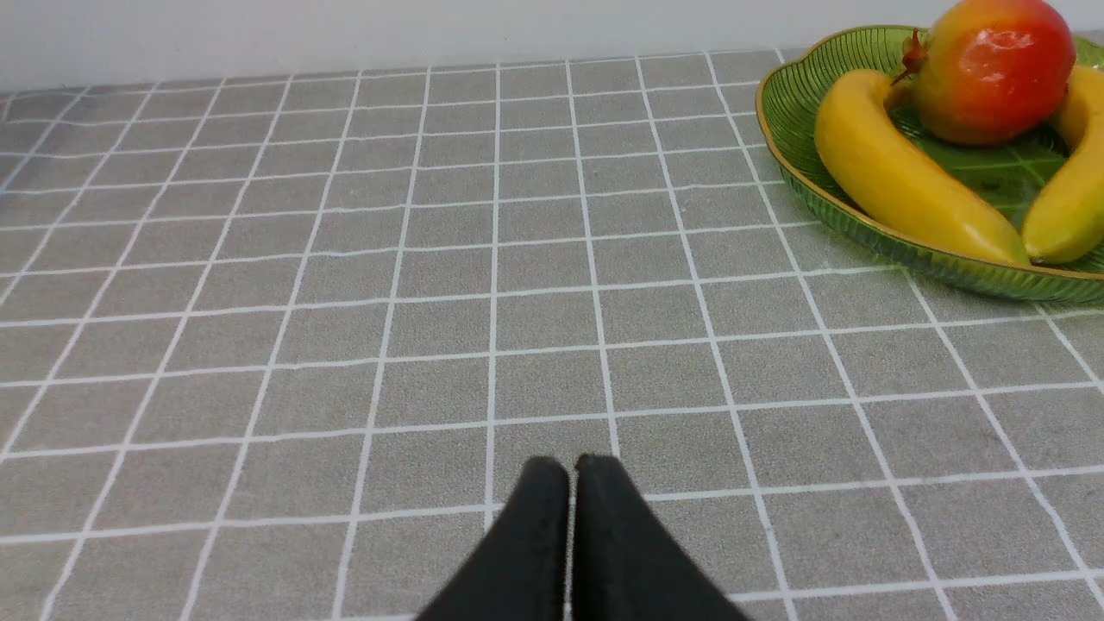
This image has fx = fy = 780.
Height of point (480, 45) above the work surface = 1.5 centimetres
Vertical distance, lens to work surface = 23.2 centimetres
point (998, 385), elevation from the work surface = 0.0 centimetres
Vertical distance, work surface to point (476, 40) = 1.9 centimetres
